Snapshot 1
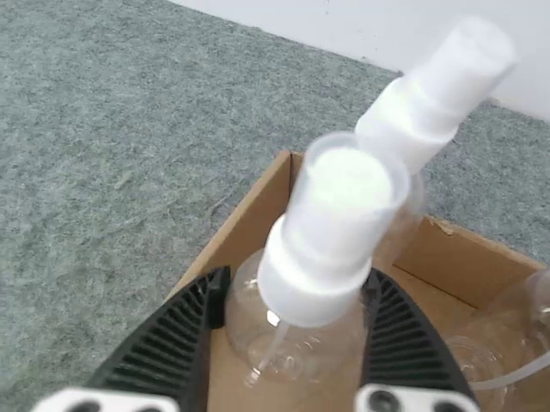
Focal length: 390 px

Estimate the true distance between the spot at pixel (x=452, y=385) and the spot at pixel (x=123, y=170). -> roughly 276 mm
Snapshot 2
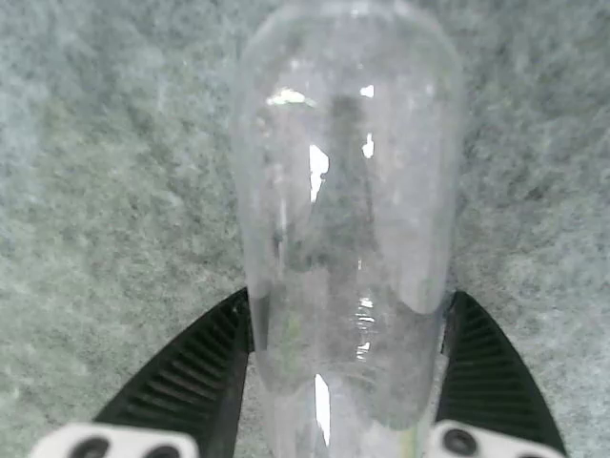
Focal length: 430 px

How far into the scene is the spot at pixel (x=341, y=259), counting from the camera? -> Somewhere near 110 mm.
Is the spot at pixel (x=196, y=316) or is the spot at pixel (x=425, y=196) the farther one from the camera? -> The spot at pixel (x=196, y=316), it's more distant.
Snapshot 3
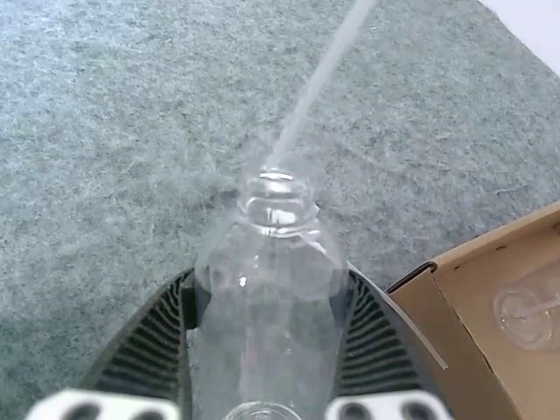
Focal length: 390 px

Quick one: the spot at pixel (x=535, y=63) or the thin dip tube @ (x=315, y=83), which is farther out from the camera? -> The spot at pixel (x=535, y=63) is farther.
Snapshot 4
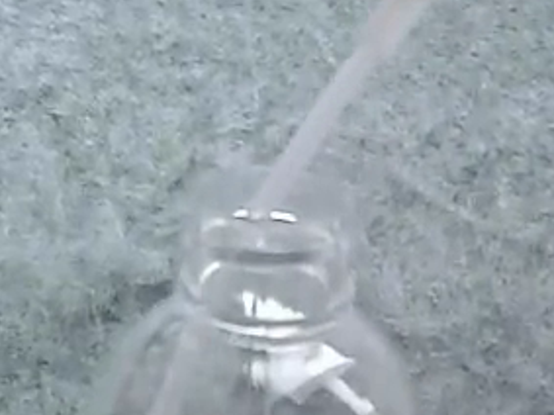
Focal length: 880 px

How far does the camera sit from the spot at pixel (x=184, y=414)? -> The depth is 150 mm.
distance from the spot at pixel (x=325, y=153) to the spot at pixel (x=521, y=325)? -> Best guess: 78 mm.
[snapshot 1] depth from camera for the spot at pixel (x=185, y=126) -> Maybe 330 mm.
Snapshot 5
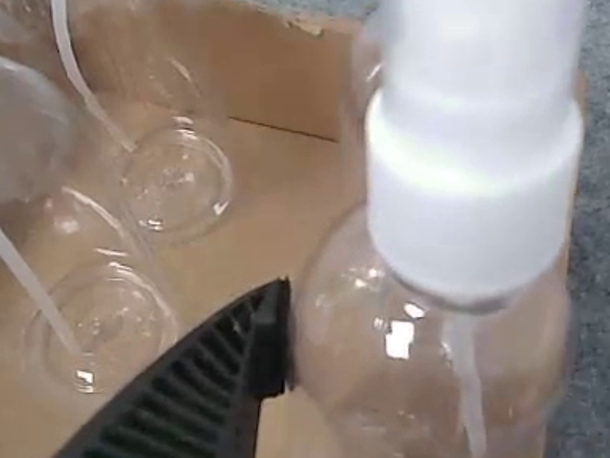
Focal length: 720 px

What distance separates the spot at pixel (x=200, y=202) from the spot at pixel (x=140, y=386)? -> Close to 178 mm.
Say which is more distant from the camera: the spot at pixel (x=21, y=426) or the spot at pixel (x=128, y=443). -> I think the spot at pixel (x=21, y=426).
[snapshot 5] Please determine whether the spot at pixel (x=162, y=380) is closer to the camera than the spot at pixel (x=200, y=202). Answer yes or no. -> Yes.
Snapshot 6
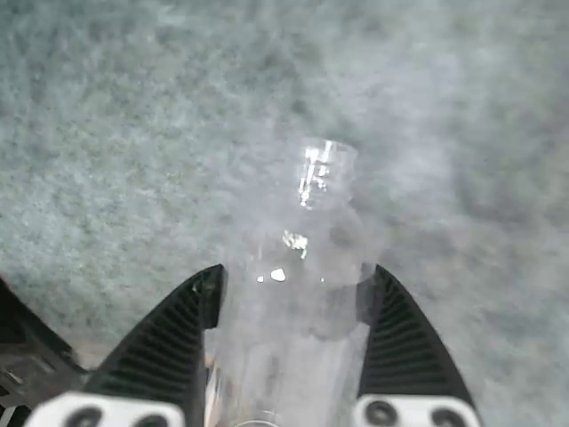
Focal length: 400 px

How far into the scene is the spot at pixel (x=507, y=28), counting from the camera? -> I'd estimate 109 mm.
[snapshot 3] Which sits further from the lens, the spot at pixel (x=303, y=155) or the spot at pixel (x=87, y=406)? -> The spot at pixel (x=303, y=155) is the farther one.
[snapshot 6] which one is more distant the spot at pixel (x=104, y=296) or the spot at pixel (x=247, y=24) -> Looks like the spot at pixel (x=104, y=296).
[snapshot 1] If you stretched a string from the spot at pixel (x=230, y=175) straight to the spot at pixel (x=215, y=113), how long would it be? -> I'd say 70 mm.
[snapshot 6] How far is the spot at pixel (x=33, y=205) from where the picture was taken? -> Maybe 135 mm.
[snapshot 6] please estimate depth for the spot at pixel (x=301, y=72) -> 114 mm or so.
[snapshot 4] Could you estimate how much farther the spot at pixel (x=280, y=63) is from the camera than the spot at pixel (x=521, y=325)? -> About 40 mm further away.
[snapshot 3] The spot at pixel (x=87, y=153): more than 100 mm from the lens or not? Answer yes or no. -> Yes.
